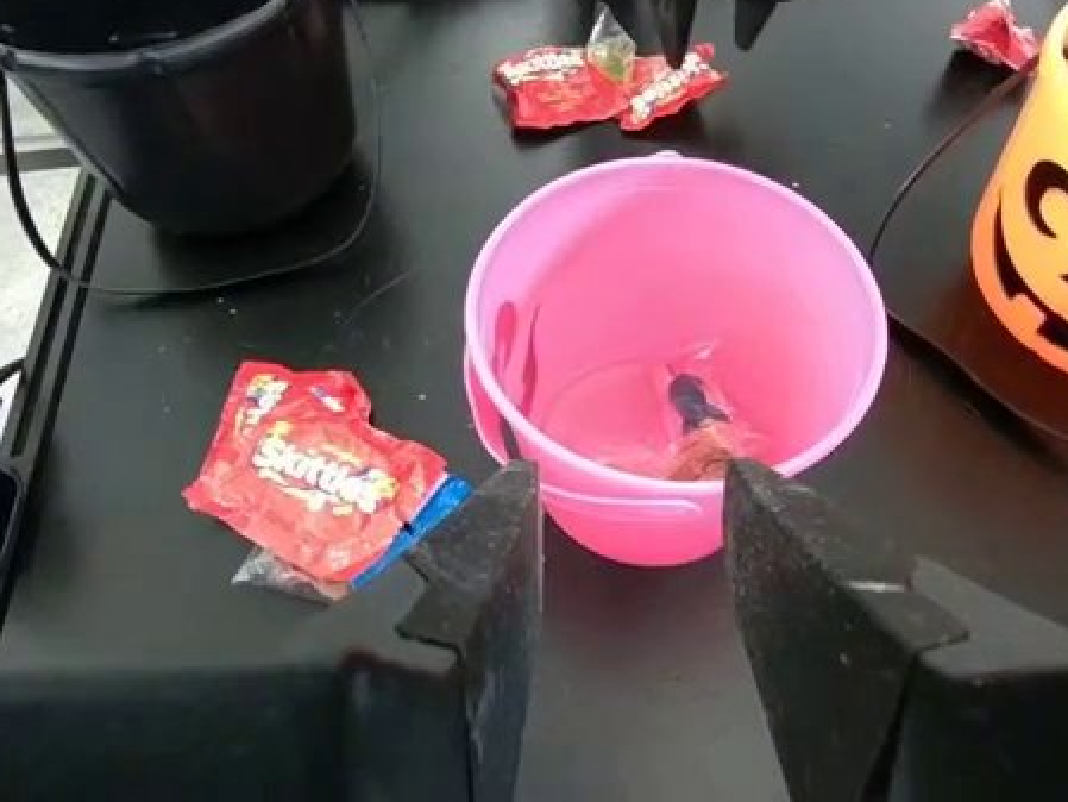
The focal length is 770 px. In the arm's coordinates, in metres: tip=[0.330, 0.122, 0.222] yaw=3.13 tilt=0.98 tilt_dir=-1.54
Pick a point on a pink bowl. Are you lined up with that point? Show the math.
Pink bowl: pixel (667, 346)
Spot straight below the gripper: (625, 759)
Gap right in the image ≈ 0.028 m
Gap up in the image ≈ 0.175 m
Image right, in the arm's axes = (cos(yaw), sin(yaw)) = (cos(3.13), sin(3.13)) = (-1.000, 0.012)
Image up, in the arm's axes = (-sin(yaw), cos(yaw)) = (-0.012, -1.000)
Move = gap right × image right + gap up × image up = 0.028 × (-1.000, 0.012) + 0.175 × (-0.012, -1.000) = (-0.030, -0.175) m
Target = tip + move = (0.330, 0.122) + (-0.030, -0.175) = (0.300, -0.053) m
Distance to move = √((-0.030)² + (-0.175)²) = 0.178 m
Lined up (within 0.02 m)? 0.178 ≥ 0.02, so no
